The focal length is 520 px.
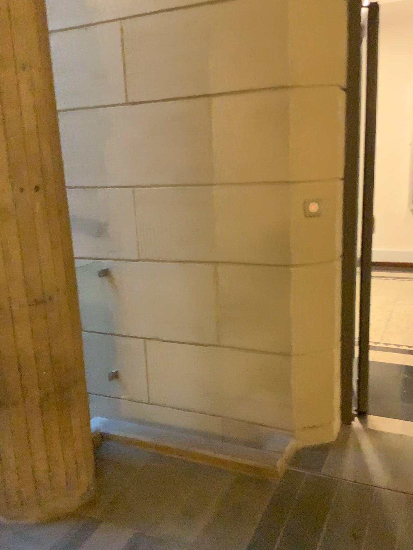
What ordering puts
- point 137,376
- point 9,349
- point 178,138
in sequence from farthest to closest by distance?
point 137,376 → point 178,138 → point 9,349

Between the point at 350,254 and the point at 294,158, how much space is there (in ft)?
1.98

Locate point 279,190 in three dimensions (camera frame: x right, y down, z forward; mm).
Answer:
(328, -381, 2340)

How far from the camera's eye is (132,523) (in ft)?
6.93

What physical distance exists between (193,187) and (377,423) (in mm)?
1594

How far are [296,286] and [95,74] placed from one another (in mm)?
1443

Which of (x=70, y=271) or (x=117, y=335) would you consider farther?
(x=117, y=335)

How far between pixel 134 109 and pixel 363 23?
45.0 inches

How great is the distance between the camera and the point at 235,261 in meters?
2.51

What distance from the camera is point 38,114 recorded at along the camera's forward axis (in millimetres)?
1929

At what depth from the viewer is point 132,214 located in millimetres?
2699

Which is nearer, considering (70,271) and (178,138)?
(70,271)

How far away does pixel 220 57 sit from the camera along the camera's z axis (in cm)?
231

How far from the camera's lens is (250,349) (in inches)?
102

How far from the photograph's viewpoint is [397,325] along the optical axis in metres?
4.27

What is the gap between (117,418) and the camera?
9.85ft

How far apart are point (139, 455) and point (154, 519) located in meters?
0.47

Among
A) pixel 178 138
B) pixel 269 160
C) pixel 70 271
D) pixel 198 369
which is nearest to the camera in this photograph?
pixel 70 271

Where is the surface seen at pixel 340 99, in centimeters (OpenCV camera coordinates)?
(61, -79, 235)

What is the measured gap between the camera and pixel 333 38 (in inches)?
88.5

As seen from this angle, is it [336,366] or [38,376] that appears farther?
[336,366]

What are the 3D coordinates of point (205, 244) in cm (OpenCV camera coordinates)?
(0, -15, 256)

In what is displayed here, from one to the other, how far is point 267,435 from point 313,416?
26 centimetres
